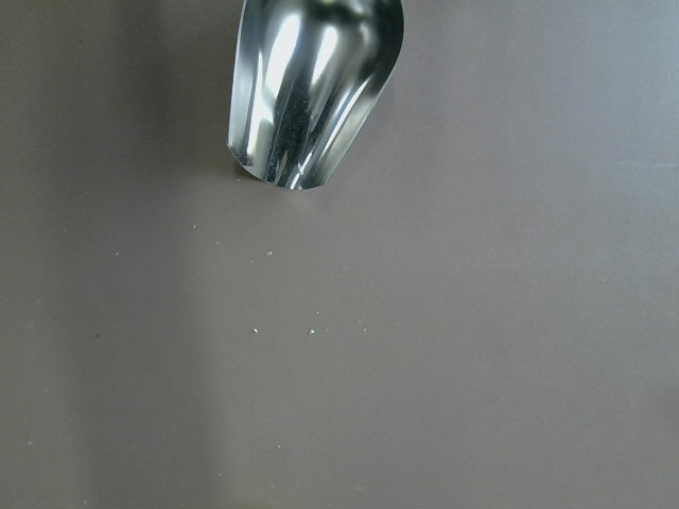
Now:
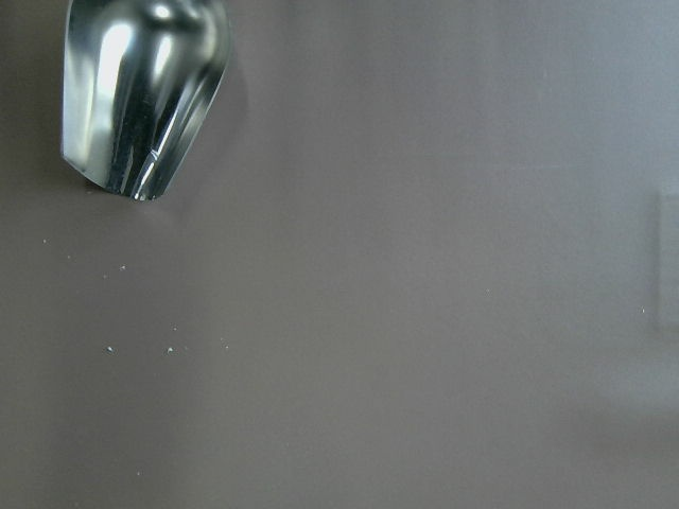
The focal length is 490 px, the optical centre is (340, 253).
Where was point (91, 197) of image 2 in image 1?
[240, 187]
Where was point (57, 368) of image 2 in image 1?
[205, 348]
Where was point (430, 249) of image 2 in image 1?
[555, 241]
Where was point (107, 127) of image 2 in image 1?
[271, 119]
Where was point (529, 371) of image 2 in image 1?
[635, 354]
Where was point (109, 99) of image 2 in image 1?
[275, 90]
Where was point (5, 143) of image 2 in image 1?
[155, 128]
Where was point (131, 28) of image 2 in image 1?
[300, 18]
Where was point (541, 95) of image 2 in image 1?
[665, 97]
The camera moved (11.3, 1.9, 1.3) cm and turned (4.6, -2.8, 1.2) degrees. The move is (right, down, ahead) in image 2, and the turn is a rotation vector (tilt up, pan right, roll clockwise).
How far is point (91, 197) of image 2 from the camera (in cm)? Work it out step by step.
In image 1: (240, 187)
Lens distortion: small
With the camera's turn undone = (240, 187) rotated by (-4.6, 2.8, -1.2) degrees = (264, 229)
Disparity in x = 264 − 91 = 173 px
Pixels from centre = 264 − 340 = -76 px
Depth = (focal length × move right − pixels from centre × move ahead) ÷ disparity = (490 × 11.3 − (-76) × 1.3) ÷ 173 = (5537 − (-98.8)) ÷ 173 = 5635.8 ÷ 173 = 32.6 cm
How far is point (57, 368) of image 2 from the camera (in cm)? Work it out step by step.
In image 1: (205, 348)
Lens distortion: small
With the camera's turn undone = (205, 348) rotated by (-4.6, 2.8, -1.2) degrees = (231, 391)
Disparity in x = 231 − 57 = 174 px
Pixels from centre = 231 − 340 = -109 px
Depth = (focal length × move right − pixels from centre × move ahead) ÷ disparity = (490 × 11.3 − (-109) × 1.3) ÷ 174 = (5537 − (-141.7)) ÷ 174 = 5678.7 ÷ 174 = 32.6 cm
